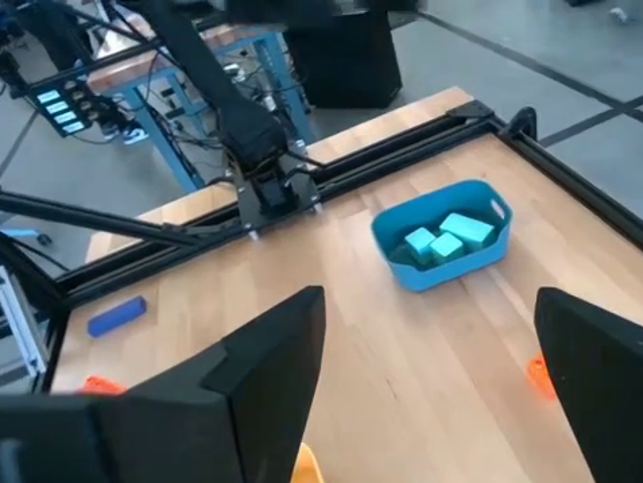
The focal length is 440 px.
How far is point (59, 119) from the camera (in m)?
1.63
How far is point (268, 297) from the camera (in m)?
0.56
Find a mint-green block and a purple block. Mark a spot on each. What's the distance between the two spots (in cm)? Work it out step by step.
Mint-green block: at (473, 231), depth ≈ 51.7 cm
Purple block: at (126, 310), depth ≈ 59.4 cm
Gap across the image ≈ 47.6 cm
Depth gap = 59.4 - 51.7 = 7.7 cm
Distance = sqrt(gap across the image^2 + depth gap^2) = sqrt(47.6^2 + 7.7^2) = 48.2 cm
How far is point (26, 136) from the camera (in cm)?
336.2
